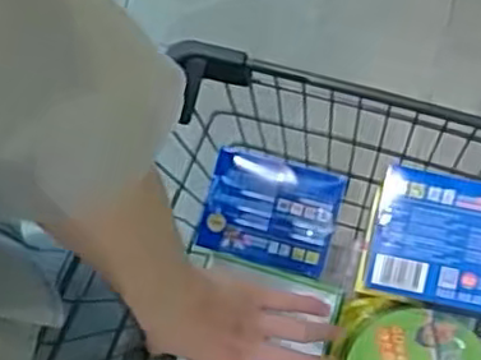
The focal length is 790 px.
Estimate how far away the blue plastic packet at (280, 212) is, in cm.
82.0
